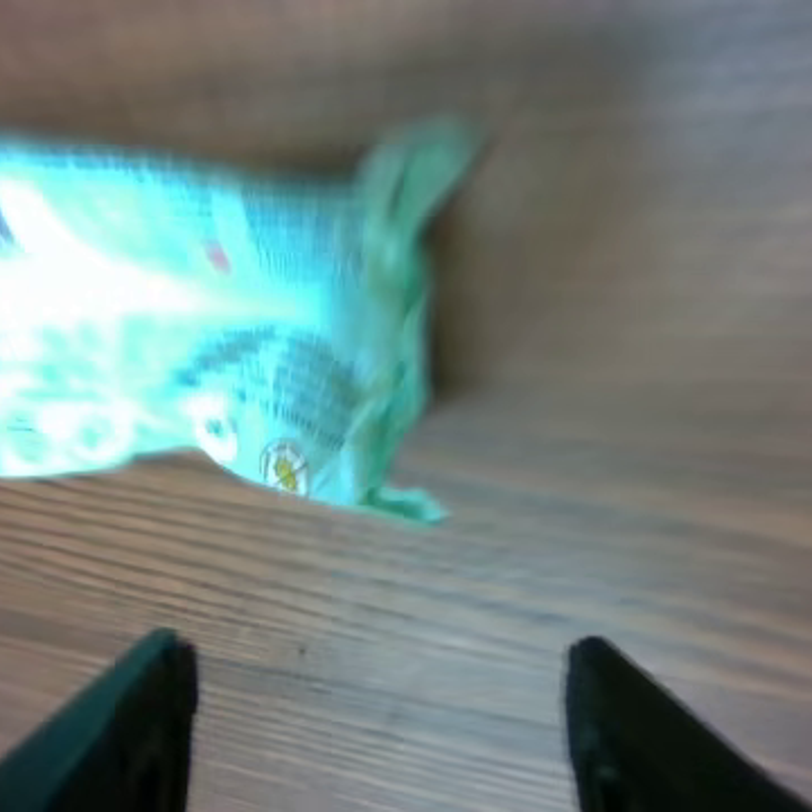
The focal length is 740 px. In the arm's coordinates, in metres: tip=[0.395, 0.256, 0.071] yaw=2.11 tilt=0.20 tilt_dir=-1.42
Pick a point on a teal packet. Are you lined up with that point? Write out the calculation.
Teal packet: pixel (190, 296)
Where the gripper would land: (464, 438)
Offset right in the picture ≈ -0.052 m
Offset up in the picture ≈ 0.036 m
Picture right, in the arm's axes = (cos(yaw), sin(yaw)) = (cos(2.11), sin(2.11)) = (-0.513, 0.858)
Picture up, in the arm's axes = (-sin(yaw), cos(yaw)) = (-0.858, -0.513)
Move = offset right × picture right + offset up × picture up = -0.052 × (-0.513, 0.858) + 0.036 × (-0.858, -0.513) = (-0.004, -0.063) m
Goal = tip + move = (0.395, 0.256) + (-0.004, -0.063) = (0.391, 0.193) m
Distance to move = √((-0.004)² + (-0.063)²) = 0.063 m
Lined up (within 0.02 m)? 0.063 ≥ 0.02, so no
